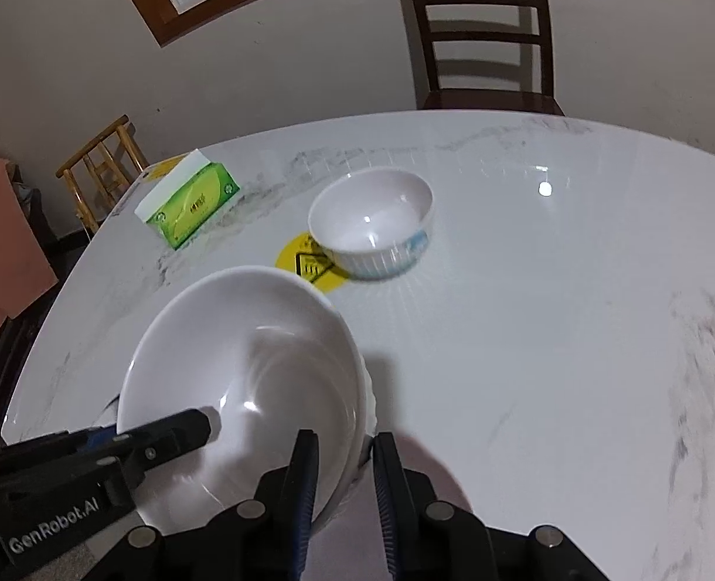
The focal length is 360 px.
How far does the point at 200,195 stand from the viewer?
467 mm

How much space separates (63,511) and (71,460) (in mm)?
29

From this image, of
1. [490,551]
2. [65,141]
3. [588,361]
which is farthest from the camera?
[65,141]

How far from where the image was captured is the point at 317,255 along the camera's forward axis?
0.381 metres

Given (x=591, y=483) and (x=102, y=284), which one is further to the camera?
(x=102, y=284)

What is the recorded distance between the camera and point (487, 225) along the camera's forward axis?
0.349 meters

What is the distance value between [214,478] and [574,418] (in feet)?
0.795

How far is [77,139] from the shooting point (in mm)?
1265

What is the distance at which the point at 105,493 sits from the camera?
6.7 centimetres

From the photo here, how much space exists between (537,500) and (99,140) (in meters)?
1.678

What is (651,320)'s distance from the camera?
9.51 inches

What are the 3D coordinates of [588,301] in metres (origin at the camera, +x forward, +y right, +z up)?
(0.270, 0.202, -0.002)

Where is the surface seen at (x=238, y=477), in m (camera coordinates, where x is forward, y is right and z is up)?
(0.151, -0.058, -0.089)

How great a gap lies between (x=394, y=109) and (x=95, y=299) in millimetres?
1012

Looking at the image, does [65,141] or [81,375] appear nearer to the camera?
[81,375]

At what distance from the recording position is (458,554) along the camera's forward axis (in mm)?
55

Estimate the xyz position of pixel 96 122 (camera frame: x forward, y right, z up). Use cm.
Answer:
(119.4, -115.2, 82.5)

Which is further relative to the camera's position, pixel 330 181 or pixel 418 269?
pixel 330 181

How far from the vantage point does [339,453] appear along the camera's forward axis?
144 mm

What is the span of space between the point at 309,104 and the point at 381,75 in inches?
10.48

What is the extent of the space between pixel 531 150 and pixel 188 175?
0.468 meters

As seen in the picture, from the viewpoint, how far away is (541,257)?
30.9 cm

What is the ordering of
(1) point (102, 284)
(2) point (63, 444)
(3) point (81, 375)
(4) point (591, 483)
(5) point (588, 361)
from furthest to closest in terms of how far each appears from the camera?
(1) point (102, 284)
(3) point (81, 375)
(5) point (588, 361)
(4) point (591, 483)
(2) point (63, 444)
